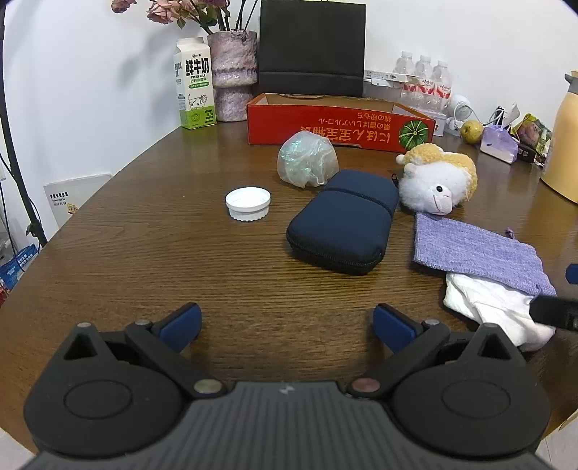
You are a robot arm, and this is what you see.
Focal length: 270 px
Question: Looking at the picture, what's the actual width of the white lid @ [247, 204]?
a: 7.7 cm b: 3.9 cm
Answer: b

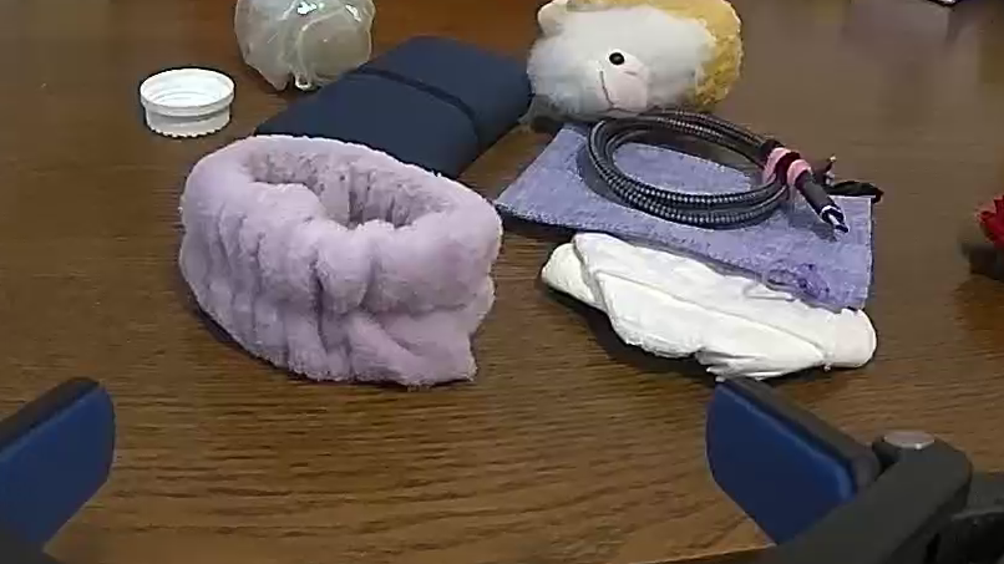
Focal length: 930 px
Question: Looking at the picture, what's the actual width of the lilac headband @ [343, 262]?
a: 14.6 cm b: 9.0 cm
Answer: b

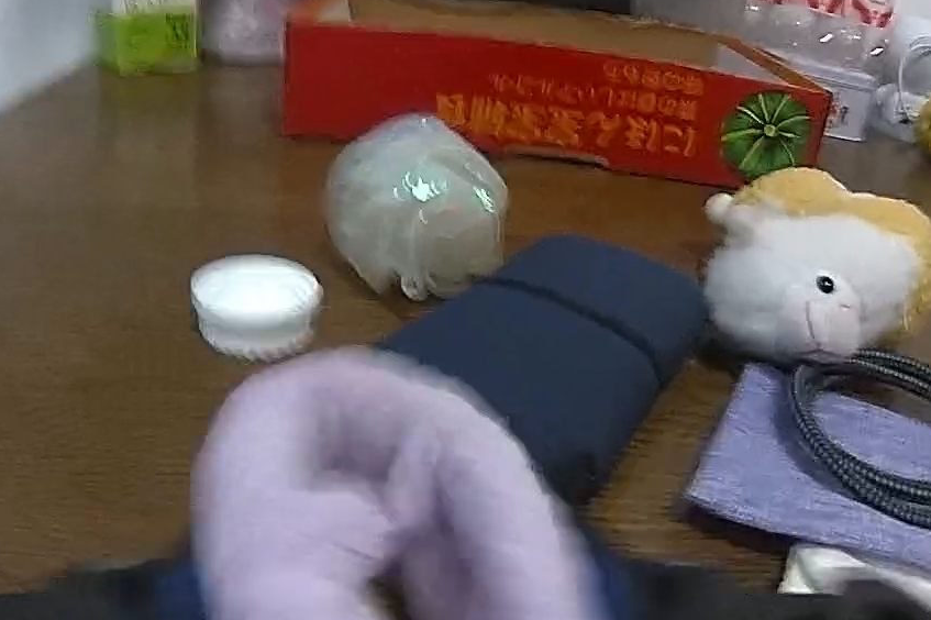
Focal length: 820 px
Question: Looking at the picture, what's the actual width of the small white round lid @ [257, 308]?
a: 4.0 cm b: 8.0 cm
Answer: a

